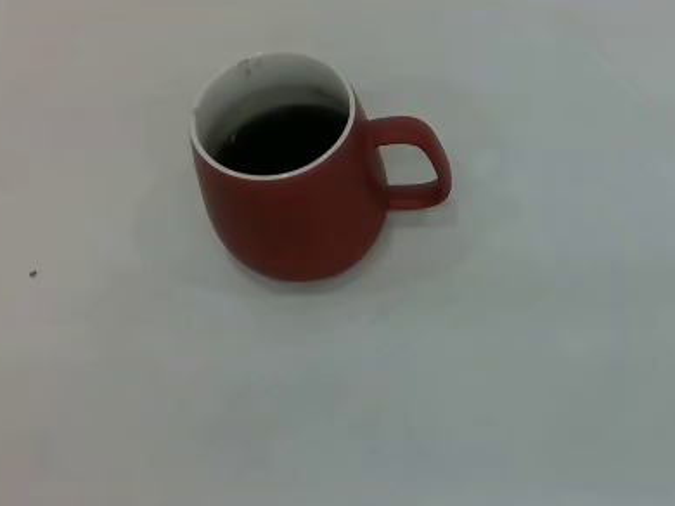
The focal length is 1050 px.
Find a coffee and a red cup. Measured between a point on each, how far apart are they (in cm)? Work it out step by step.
Coffee: pixel (282, 139), depth ≈ 55.7 cm
Red cup: pixel (302, 226), depth ≈ 51.8 cm
Offset across the image ≈ 5.3 cm
Depth offset = 55.7 − 51.8 = 3.9 cm
Distance = √(offset across the image² + depth offset²) = √(5.3² + 3.9²) = 6.6 cm
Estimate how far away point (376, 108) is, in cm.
62.8
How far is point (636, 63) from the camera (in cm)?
64.1
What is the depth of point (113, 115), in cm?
62.8
